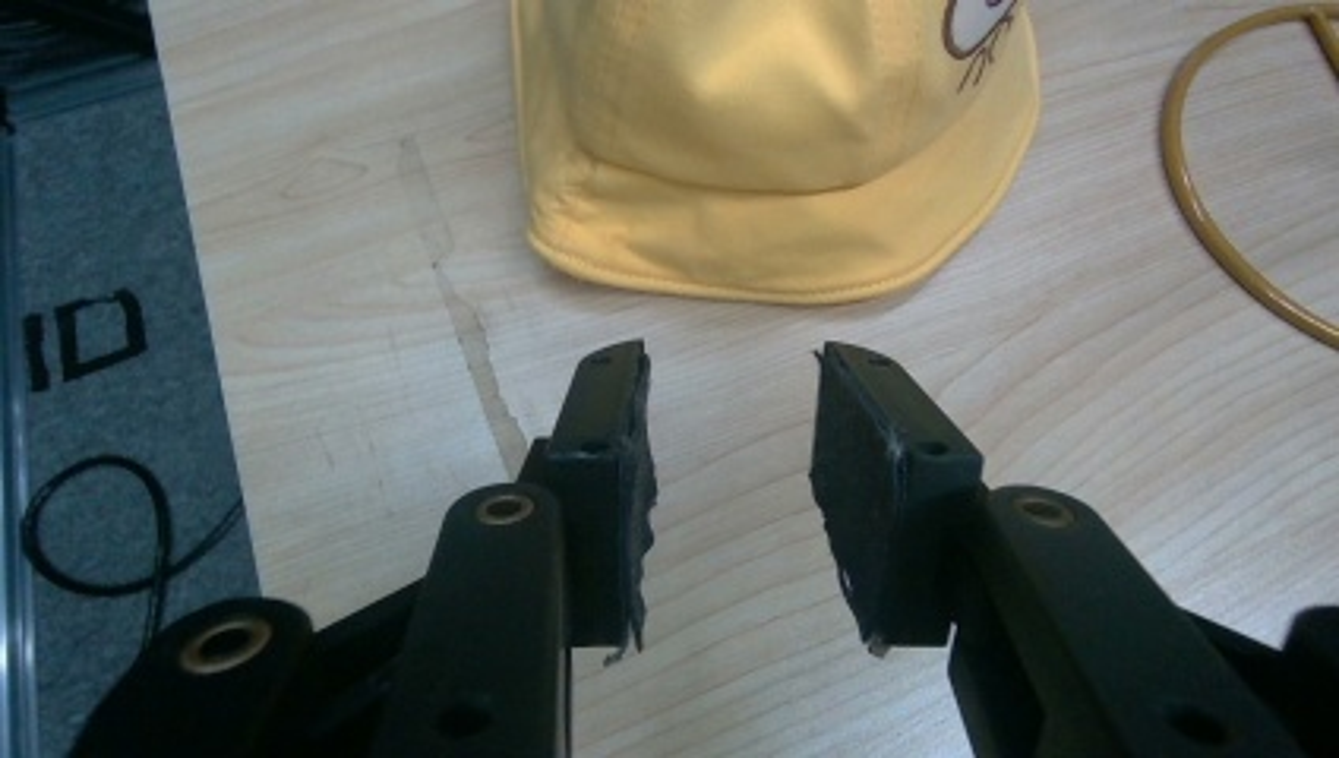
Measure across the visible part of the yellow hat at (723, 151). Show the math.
True size ≈ 17.4 cm
Edges: (522, 151), (1021, 151)
Size in pixels = 1021 − 522 = 499 px
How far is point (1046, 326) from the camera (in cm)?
22.6
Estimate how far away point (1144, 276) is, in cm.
23.2
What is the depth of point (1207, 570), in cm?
19.8
